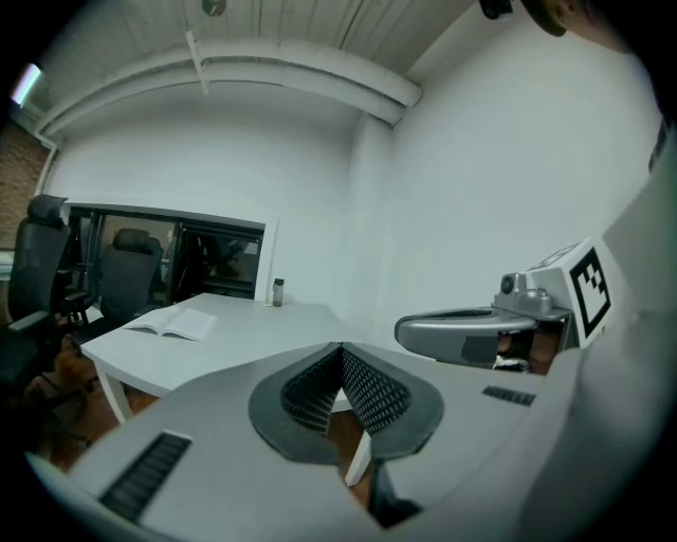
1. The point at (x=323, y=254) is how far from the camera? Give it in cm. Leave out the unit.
133.6
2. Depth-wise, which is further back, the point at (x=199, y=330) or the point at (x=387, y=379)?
point at (x=199, y=330)
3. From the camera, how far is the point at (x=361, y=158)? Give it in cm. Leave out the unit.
110.0
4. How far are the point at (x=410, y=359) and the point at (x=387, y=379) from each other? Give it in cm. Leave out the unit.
2.0
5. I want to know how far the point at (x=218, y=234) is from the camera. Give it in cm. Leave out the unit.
128.5
